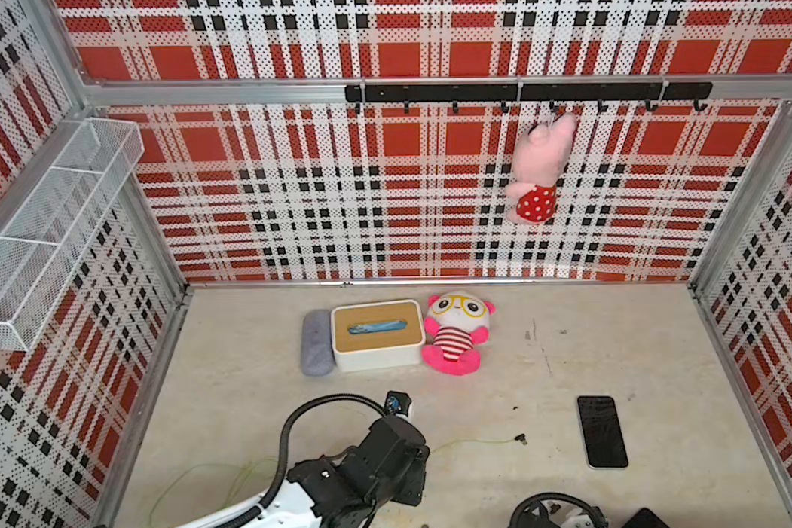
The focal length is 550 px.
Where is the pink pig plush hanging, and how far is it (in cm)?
(541, 151), 92.7 cm
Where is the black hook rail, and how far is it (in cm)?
(402, 94), 90.1 cm
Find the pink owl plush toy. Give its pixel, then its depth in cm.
(458, 322), 108.1 cm
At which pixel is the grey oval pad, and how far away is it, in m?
(318, 358), 1.068 m
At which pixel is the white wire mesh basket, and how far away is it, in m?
(5, 307), 0.693 m
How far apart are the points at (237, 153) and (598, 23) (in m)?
0.654
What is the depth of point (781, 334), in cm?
100.9
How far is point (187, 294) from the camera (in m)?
1.254
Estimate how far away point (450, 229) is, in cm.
118.4
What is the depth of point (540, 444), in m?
0.989
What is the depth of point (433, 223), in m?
1.176
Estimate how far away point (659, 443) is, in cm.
98.4
